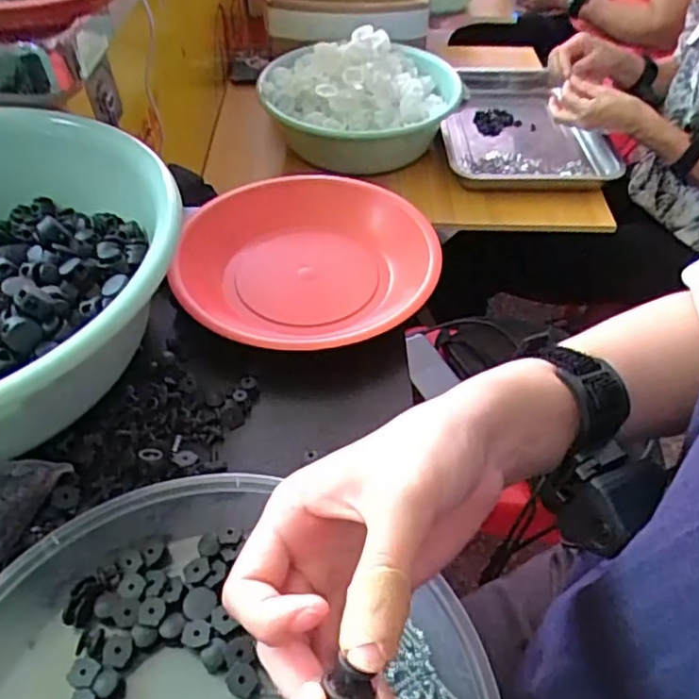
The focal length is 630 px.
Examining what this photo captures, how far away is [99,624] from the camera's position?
29.9 centimetres

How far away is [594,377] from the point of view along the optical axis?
301 millimetres

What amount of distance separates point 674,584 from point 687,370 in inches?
6.46

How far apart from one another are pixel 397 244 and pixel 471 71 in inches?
34.54

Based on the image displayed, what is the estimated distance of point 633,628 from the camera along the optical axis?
234 mm

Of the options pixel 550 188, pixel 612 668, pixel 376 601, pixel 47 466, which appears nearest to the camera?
pixel 376 601

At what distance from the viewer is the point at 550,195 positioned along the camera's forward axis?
94.0 centimetres

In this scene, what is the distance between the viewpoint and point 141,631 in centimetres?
29.4

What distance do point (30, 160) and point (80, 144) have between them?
0.044m

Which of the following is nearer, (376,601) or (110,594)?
(376,601)

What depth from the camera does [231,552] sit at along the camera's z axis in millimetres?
319

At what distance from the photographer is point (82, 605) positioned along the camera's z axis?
30.1cm

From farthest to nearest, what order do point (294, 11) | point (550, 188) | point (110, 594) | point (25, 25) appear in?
1. point (294, 11)
2. point (550, 188)
3. point (25, 25)
4. point (110, 594)

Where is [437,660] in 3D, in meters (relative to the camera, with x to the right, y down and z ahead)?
(0.040, 0.143, 0.286)

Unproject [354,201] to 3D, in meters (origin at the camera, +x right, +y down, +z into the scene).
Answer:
(0.004, -0.123, 0.523)

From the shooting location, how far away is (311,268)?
19.40 inches

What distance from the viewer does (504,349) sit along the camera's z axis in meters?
0.860

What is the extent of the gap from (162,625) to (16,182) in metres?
0.353

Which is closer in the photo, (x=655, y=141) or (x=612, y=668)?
(x=612, y=668)

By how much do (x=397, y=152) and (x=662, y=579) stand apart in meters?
0.833

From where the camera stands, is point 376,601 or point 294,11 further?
point 294,11

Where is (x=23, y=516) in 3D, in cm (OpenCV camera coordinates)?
(-17.1, 8.8, 33.1)

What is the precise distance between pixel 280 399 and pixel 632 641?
0.257 metres
